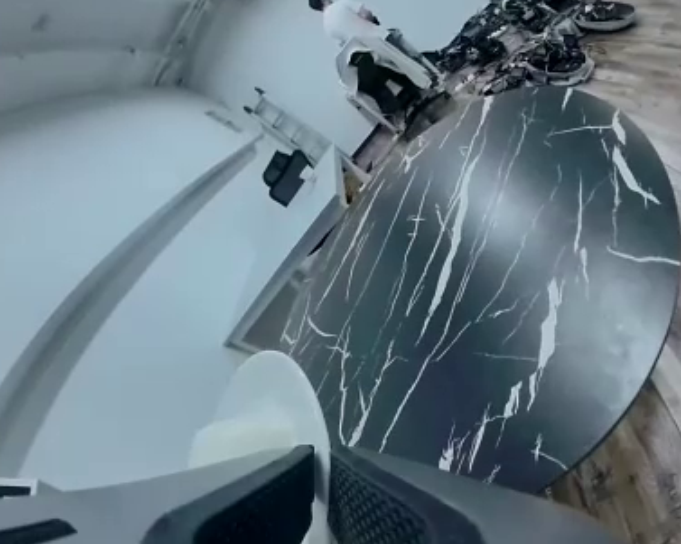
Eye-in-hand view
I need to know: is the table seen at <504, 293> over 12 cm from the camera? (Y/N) Y
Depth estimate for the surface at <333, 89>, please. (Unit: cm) 387.3 cm
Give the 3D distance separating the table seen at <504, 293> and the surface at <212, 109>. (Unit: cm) 466.4 cm
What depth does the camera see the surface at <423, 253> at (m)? 0.397 m
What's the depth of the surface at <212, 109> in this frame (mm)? 3616 mm
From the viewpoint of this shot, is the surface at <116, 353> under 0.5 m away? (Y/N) N
